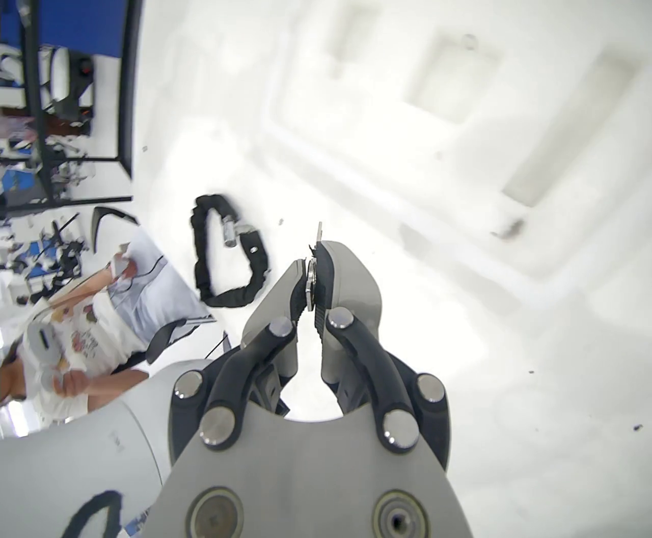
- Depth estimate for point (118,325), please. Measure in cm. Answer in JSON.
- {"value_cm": 79.7}
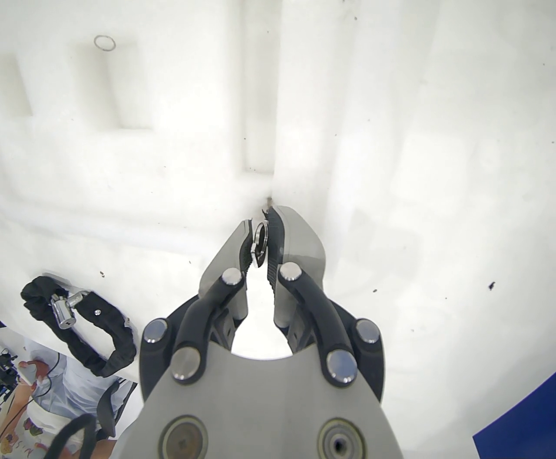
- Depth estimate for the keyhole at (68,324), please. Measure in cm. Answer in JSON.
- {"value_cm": 24.7}
